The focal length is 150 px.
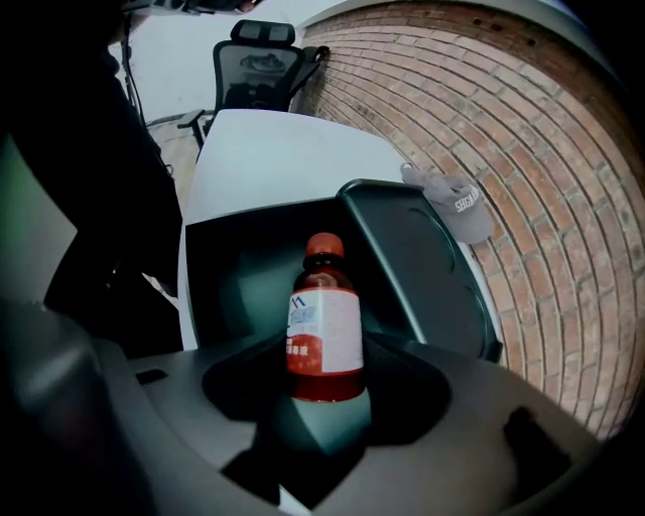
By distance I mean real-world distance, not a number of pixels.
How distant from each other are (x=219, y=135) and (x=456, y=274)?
1.469ft

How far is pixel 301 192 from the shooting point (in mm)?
213

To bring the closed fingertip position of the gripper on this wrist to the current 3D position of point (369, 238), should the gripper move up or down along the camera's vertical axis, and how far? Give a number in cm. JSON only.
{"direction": "up", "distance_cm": 6.8}

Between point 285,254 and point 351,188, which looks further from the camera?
point 285,254

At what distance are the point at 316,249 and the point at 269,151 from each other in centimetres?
24.7

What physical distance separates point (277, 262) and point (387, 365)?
0.409 ft

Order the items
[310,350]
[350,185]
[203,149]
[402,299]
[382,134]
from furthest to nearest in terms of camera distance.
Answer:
[382,134], [203,149], [350,185], [402,299], [310,350]

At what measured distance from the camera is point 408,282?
4.18 inches

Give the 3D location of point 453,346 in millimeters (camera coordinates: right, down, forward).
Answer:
(111, 76, 97)

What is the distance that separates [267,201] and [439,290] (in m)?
0.218

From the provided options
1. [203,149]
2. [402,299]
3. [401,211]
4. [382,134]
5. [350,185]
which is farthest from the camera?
[382,134]

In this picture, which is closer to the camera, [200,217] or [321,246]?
[321,246]

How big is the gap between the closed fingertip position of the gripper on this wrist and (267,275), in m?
0.068

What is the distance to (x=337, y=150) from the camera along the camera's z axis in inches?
12.26

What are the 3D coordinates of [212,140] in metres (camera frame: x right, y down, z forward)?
(-0.213, -0.223, 0.207)

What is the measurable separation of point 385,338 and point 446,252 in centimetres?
13.4

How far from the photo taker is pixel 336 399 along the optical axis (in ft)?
0.207

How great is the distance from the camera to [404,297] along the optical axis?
99 mm

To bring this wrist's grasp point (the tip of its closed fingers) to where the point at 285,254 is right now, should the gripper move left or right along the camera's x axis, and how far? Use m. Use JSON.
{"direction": "left", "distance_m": 0.033}

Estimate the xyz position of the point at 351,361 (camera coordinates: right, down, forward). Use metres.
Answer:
(0.015, 0.056, 0.073)

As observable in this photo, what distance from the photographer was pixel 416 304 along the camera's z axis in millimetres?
100

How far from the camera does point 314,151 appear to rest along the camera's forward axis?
0.278m

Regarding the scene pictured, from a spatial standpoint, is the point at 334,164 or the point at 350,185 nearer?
the point at 350,185

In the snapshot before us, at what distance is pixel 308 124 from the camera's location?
0.342m

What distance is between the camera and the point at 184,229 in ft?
0.273

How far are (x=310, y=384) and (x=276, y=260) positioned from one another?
112 millimetres

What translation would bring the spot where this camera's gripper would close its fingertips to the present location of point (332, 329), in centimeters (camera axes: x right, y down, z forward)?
(1.1, -1.6, -3.1)
